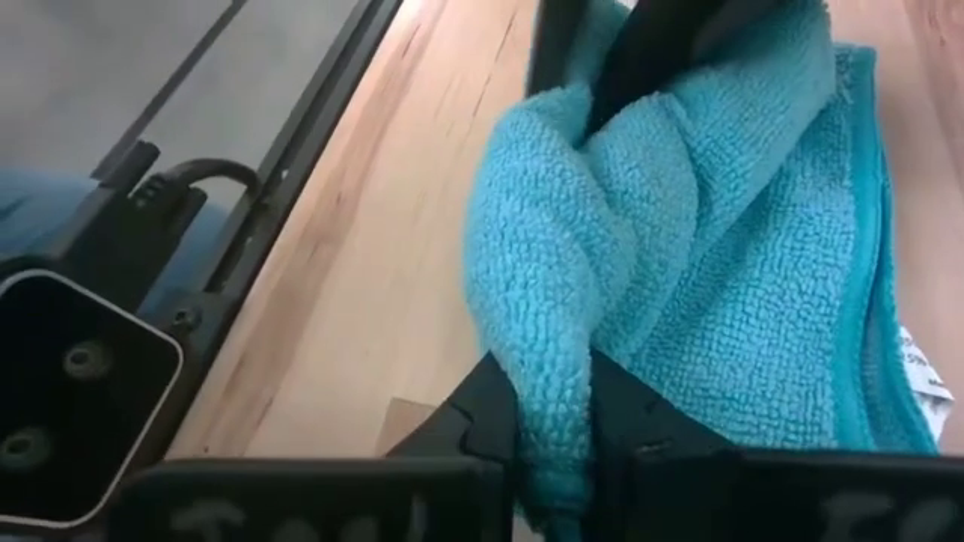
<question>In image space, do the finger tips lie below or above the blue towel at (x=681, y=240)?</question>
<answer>below</answer>
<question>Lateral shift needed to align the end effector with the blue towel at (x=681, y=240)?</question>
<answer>right: 36mm</answer>
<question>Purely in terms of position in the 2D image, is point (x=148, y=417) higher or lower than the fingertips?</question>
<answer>lower</answer>
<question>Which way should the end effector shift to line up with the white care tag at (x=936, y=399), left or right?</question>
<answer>right</answer>
